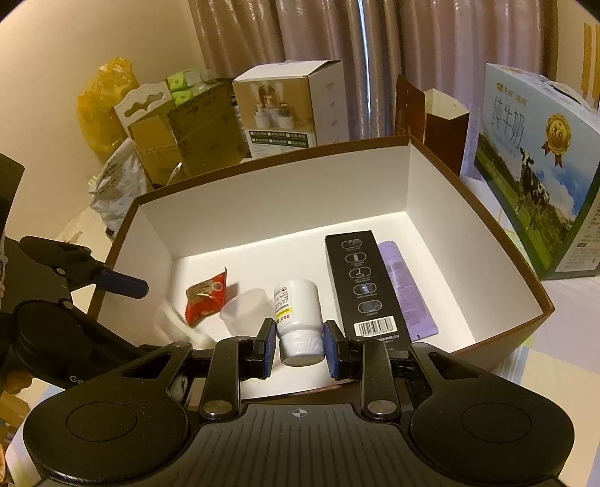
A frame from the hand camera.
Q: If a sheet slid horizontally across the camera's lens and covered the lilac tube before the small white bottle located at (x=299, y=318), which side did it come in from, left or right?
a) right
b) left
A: a
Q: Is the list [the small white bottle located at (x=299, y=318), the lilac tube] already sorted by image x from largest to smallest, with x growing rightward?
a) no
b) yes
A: a
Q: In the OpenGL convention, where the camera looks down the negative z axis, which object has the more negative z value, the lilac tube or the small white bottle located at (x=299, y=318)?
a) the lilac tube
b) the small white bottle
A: a
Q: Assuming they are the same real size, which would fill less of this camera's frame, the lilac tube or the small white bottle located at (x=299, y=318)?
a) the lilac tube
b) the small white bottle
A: a
